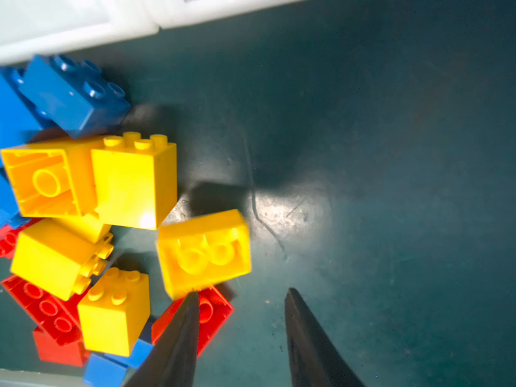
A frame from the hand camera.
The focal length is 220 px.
<question>Does the red lego @ (x=215, y=308) lie within 30 mm of the gripper's fingertips in a direct line? Return a boolean.</question>
<answer>false</answer>
<question>Versus the blue brick @ (x=1, y=120), is the red lego @ (x=215, y=308) further right or further left in the image?</question>
<answer>right</answer>
<question>If someone slid the blue brick @ (x=1, y=120) over to the red lego @ (x=215, y=308), would it travel up or down in the frame?</question>
<answer>down</answer>
<question>Is the straight-line distance from the robot's fingertips to the blue lego @ (x=84, y=102) at most 200 mm? Return a boolean.</question>
<answer>true</answer>
<question>To withdraw sideways from the yellow brick @ (x=114, y=305), should the gripper move to the left or to the right?</question>
<answer>right</answer>
